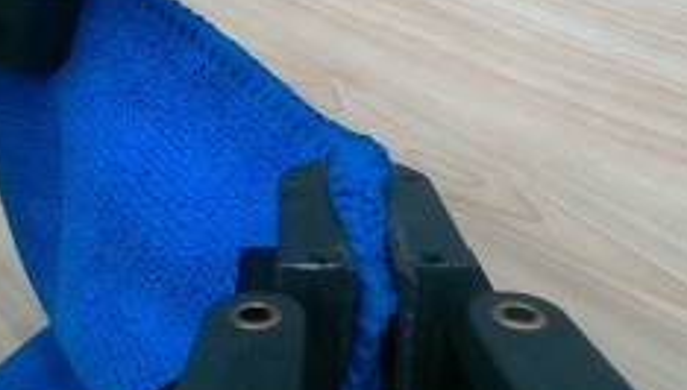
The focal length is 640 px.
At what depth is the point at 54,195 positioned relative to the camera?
12.6 cm

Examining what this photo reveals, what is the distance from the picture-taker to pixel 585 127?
0.917 feet

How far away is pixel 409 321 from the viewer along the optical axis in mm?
76

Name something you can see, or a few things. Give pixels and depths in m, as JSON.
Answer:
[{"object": "blue cloth", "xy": [139, 189], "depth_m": 0.110}]

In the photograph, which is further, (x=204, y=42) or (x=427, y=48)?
(x=427, y=48)

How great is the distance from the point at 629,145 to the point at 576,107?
0.028 meters

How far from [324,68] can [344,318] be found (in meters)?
0.249

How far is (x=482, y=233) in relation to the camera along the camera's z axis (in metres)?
0.248

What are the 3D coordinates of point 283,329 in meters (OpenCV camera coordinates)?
(-0.006, 0.014, 0.065)

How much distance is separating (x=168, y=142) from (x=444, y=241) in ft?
0.181

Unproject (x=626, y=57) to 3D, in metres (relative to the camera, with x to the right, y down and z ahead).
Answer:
(0.131, -0.065, 0.306)

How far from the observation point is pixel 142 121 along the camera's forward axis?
0.374ft

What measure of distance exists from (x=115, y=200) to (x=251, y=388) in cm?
6.6

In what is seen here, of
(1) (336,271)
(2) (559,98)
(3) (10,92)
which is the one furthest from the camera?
(2) (559,98)

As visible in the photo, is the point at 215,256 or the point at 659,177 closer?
the point at 215,256

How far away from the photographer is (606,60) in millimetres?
305

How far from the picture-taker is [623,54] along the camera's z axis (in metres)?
0.308

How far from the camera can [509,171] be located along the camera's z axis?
0.873 feet
